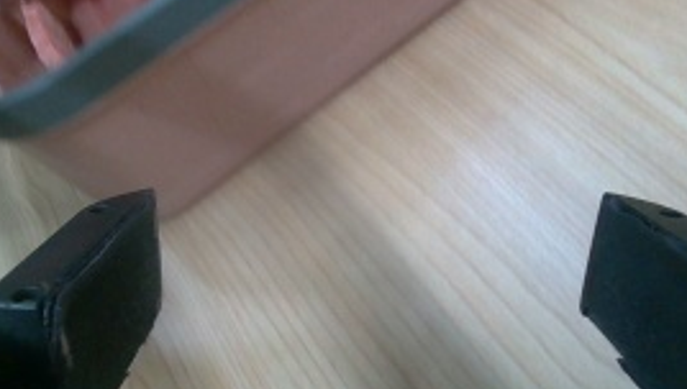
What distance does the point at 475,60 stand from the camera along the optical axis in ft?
0.766

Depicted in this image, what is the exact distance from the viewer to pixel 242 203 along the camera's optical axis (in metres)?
0.225

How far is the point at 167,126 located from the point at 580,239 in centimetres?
14.3

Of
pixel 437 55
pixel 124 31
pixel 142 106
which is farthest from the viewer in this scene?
pixel 437 55

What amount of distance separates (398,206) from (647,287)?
5.07 inches

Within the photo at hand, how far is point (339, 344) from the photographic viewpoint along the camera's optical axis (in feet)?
0.608

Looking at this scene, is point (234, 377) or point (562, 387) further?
point (234, 377)

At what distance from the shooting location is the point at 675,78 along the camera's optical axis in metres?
0.206

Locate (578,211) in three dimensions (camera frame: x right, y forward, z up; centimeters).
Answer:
(7.8, 18.9, -0.6)

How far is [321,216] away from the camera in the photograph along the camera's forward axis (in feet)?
0.698

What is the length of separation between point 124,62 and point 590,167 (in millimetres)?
156

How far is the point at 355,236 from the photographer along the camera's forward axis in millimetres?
205

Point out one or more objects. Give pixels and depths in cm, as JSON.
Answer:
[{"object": "tub", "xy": [314, 34], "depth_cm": 20.7}]

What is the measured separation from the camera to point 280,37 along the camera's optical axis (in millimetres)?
197

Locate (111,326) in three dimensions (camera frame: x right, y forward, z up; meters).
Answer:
(-0.031, 0.073, -0.018)

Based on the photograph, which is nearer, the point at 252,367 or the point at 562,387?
the point at 562,387

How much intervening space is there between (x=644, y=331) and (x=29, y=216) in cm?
25.4

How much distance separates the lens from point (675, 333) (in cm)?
7.5
